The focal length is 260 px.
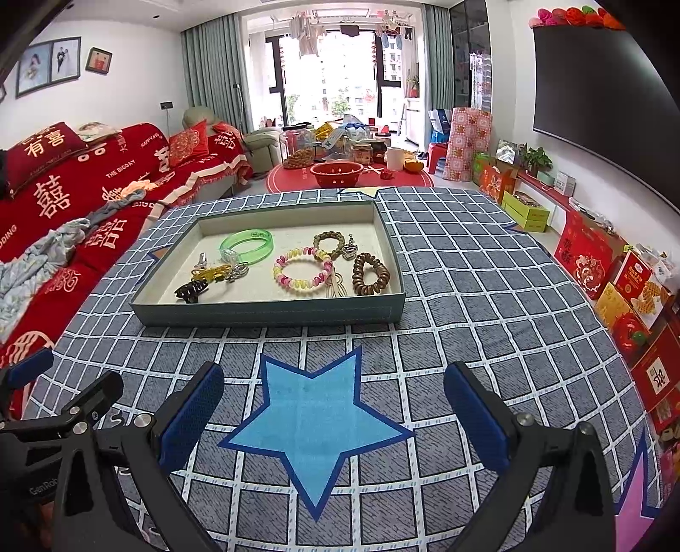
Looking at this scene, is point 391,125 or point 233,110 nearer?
point 233,110

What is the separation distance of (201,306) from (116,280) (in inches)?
10.72

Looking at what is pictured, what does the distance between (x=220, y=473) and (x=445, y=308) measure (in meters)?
0.24

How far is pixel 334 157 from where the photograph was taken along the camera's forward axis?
112.3 centimetres

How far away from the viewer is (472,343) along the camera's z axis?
0.684 ft

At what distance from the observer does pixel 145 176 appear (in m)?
1.43

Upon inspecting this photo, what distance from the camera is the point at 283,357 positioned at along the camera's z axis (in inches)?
8.45

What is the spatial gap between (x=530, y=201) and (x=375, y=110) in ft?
11.67

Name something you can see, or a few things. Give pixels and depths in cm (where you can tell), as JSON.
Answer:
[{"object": "light blue star motif", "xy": [315, 421], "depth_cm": 17.0}, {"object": "silver charm", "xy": [350, 250]}, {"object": "pale tassel", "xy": [336, 289], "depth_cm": 26.9}]

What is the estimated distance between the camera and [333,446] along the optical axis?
0.15 meters

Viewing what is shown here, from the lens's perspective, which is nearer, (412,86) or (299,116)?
(412,86)

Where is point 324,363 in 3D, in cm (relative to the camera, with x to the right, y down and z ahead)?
(-0.7, 5.9, 20.8)

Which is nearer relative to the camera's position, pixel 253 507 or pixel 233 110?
pixel 253 507

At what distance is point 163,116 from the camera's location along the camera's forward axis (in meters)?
1.93

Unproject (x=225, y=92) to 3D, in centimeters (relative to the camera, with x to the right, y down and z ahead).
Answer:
(-135.0, -249.1, 238.0)

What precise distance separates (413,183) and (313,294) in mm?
801

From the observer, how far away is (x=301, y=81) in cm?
344.0

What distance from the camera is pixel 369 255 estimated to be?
0.945 ft
